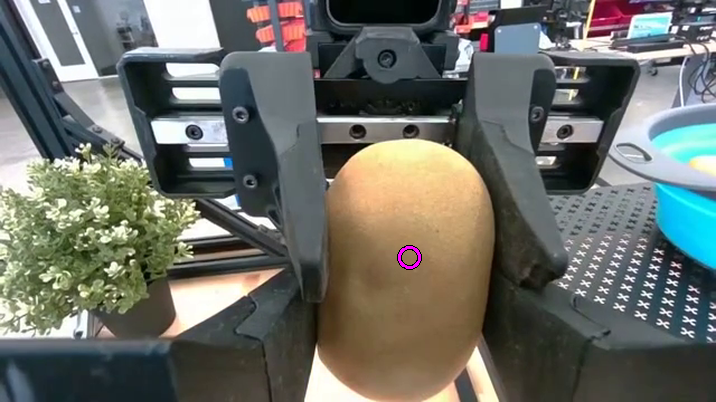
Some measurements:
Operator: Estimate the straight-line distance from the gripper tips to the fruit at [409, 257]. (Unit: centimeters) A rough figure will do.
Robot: Roughly 3 cm.
